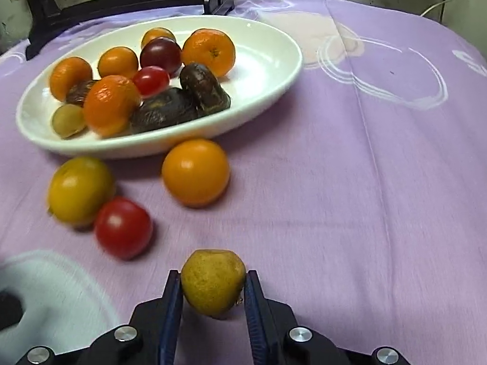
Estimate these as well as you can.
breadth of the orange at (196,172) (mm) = 37
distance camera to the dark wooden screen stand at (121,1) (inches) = 15.0
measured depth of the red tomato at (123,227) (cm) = 13.5
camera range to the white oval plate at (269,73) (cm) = 22.9
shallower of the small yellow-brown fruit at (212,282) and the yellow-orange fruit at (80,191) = small yellow-brown fruit
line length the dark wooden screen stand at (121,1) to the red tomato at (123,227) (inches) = 17.5
